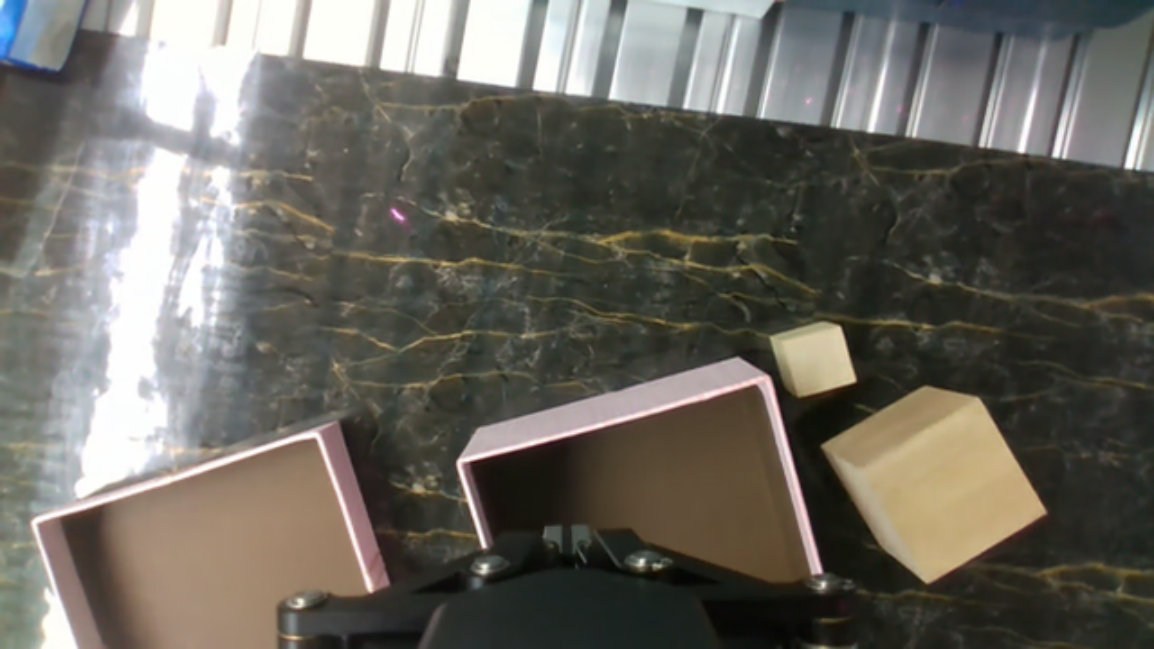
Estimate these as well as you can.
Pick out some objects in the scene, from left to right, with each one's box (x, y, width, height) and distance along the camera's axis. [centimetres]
1. pink open box: [32, 422, 356, 227]; 43.7 cm
2. pink open box: [458, 359, 364, 223]; 43.4 cm
3. small wooden cube: [770, 323, 86, 75]; 40.5 cm
4. small wooden cube: [822, 388, 224, 194]; 34.8 cm

